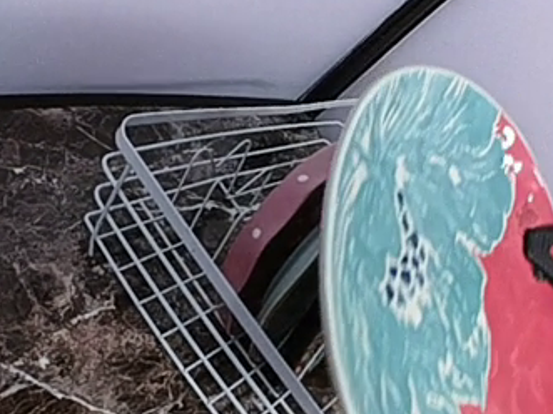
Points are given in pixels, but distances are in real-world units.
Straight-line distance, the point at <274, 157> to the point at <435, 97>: 466 millimetres.
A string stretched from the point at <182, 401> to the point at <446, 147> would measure 271 millimetres.
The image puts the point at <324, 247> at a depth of 174 millimetres.
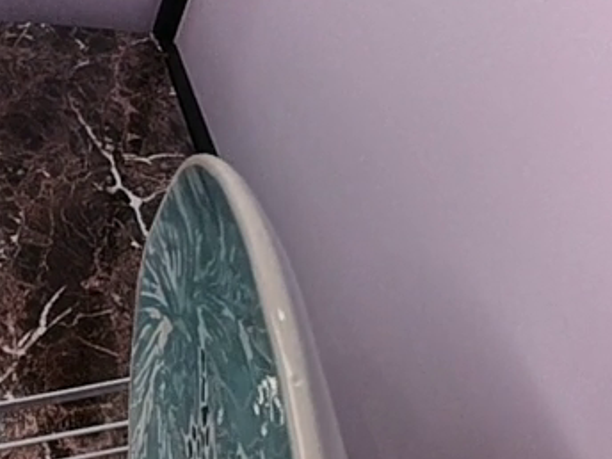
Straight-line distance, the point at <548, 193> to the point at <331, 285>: 224 millimetres.
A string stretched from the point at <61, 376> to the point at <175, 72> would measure 509 millimetres.
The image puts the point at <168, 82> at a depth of 756 millimetres.
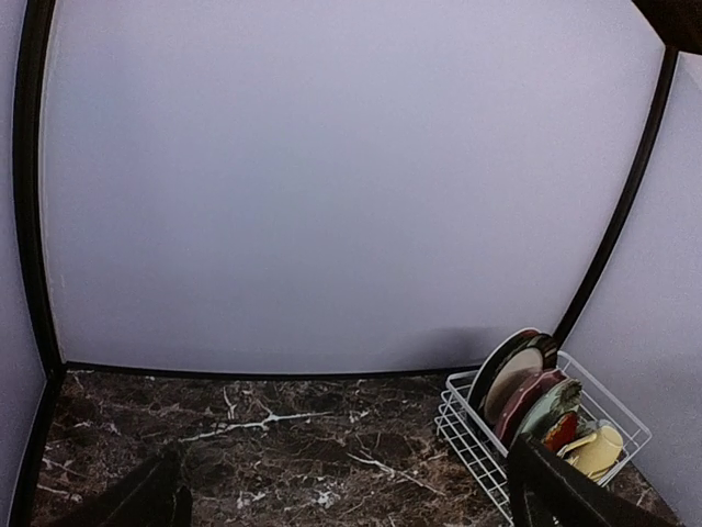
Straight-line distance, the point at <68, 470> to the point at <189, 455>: 178 millimetres.
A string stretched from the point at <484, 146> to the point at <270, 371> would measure 556 millimetres.
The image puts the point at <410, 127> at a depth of 537 millimetres.
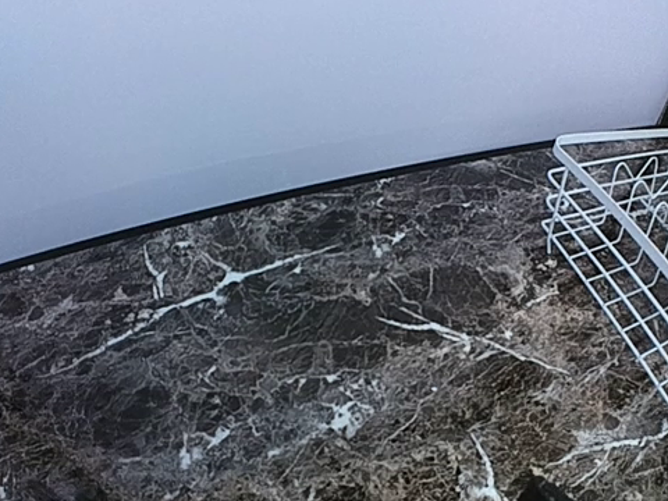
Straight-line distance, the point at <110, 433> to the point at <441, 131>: 477 millimetres.
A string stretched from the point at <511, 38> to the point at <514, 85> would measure 69 millimetres.
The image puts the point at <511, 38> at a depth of 495 millimetres.
